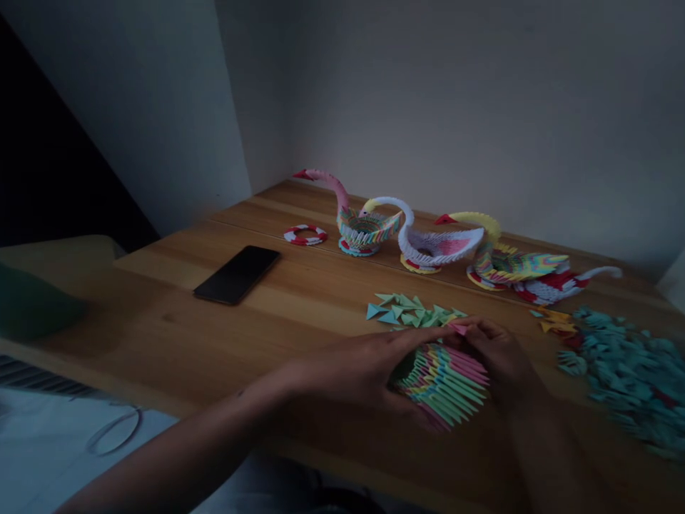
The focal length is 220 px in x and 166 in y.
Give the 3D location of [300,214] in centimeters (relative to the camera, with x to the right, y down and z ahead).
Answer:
(-11.7, -16.1, 64.5)

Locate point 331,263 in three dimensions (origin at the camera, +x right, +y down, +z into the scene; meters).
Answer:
(-0.022, 0.020, 0.487)

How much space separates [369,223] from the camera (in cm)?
53.6

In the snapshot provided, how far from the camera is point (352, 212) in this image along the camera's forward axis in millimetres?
509

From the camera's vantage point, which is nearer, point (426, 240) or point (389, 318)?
point (389, 318)

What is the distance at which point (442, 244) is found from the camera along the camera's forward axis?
50.4 cm

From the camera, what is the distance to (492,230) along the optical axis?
39.9 cm

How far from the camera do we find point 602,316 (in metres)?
0.432

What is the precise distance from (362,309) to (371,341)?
0.168 m

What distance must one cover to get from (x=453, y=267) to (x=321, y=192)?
1.681 ft

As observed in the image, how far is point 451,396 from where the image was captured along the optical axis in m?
0.193

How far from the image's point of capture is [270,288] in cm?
41.2

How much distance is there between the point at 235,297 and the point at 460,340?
0.344 m

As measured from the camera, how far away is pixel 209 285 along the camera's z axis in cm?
39.9

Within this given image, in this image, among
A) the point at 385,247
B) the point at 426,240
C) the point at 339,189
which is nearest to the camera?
the point at 339,189

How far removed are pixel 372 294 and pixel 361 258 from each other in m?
0.124

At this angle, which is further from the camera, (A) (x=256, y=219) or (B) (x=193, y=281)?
(A) (x=256, y=219)

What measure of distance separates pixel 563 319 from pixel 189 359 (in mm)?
648

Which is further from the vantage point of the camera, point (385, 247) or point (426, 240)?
point (385, 247)

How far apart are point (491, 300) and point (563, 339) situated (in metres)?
0.137

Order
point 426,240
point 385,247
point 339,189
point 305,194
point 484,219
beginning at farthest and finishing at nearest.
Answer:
point 305,194
point 385,247
point 426,240
point 339,189
point 484,219

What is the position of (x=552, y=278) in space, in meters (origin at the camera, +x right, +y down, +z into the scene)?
(0.430, 0.058, 0.430)

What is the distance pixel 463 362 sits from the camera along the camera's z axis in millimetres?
211
